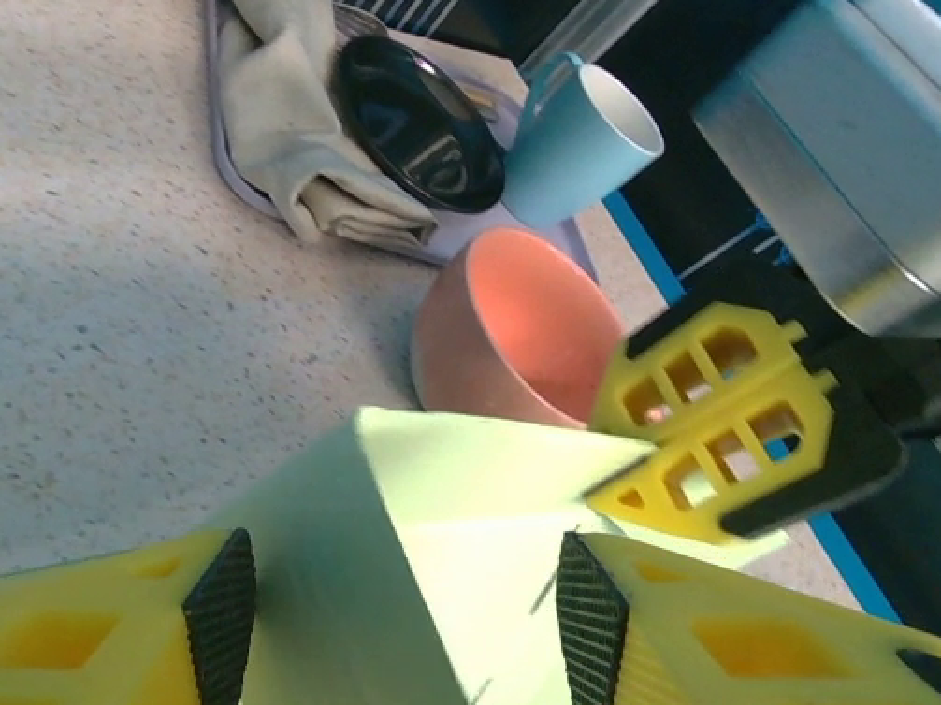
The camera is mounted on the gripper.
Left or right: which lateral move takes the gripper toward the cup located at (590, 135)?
right
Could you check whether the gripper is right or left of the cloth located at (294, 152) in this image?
right
